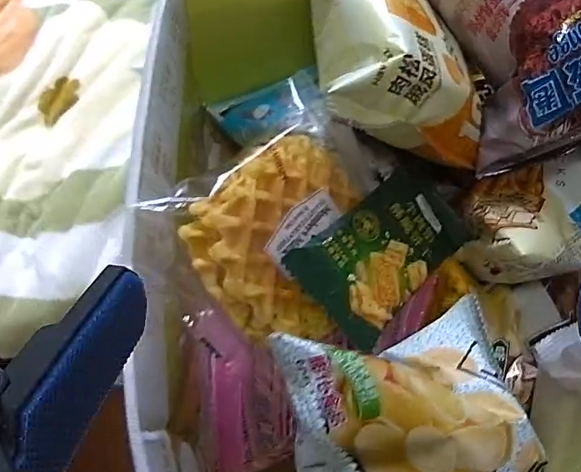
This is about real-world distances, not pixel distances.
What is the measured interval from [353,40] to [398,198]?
7.7 cm

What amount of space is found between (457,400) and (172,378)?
11.6 cm

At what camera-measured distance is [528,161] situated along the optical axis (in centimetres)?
22.6

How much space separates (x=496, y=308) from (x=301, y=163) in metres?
0.122

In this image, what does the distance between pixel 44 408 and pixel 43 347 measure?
1.4 centimetres

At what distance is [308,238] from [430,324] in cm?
7.3

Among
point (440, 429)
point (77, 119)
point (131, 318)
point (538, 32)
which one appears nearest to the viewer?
point (131, 318)

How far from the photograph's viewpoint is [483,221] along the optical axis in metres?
0.230

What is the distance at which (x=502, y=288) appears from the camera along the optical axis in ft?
0.812

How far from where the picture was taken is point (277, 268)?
0.681 ft

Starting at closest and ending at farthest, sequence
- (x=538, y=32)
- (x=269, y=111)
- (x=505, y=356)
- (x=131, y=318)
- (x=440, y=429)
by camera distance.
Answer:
(x=131, y=318) < (x=440, y=429) < (x=538, y=32) < (x=505, y=356) < (x=269, y=111)

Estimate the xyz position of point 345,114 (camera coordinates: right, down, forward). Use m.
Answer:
(0.022, -0.048, 0.199)

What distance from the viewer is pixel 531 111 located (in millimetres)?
209

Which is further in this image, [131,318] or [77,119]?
[77,119]

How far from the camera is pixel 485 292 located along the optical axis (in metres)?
0.247

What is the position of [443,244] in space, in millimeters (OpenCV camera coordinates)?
(75, 5, 247)

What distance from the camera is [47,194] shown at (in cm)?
53.7

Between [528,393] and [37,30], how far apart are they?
70.5 centimetres

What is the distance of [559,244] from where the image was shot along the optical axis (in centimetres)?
22.3

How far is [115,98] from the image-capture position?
57.9cm

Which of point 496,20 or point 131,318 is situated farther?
point 496,20

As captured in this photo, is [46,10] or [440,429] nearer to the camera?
[440,429]

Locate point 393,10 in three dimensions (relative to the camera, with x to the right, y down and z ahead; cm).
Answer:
(4.4, -9.8, 20.5)
